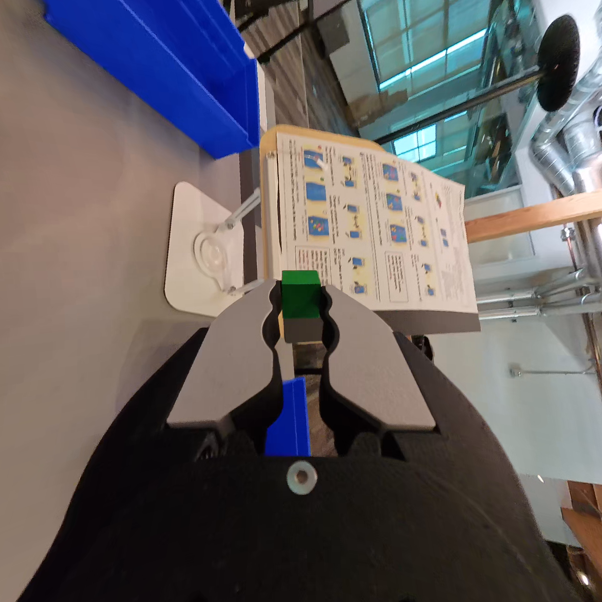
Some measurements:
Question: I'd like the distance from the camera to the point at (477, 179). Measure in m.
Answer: 4.626 metres

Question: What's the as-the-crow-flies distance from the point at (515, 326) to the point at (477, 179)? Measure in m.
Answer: 2.759 metres

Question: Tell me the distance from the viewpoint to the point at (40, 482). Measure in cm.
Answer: 23.7 centimetres

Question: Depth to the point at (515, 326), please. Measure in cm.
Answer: 369.0 centimetres

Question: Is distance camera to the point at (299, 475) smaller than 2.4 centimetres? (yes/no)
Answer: No

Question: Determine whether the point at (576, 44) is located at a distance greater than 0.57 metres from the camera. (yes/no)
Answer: Yes

